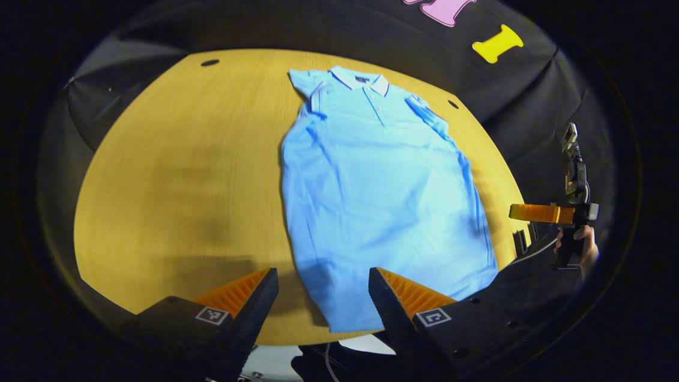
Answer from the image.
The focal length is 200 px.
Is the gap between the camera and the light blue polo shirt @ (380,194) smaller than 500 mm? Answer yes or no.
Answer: yes
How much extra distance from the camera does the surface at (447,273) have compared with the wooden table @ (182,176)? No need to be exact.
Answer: 35 mm
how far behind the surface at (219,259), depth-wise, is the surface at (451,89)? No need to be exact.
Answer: 460 mm
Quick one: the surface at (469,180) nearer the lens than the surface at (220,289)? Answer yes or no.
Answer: no
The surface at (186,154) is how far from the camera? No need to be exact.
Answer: 199 mm
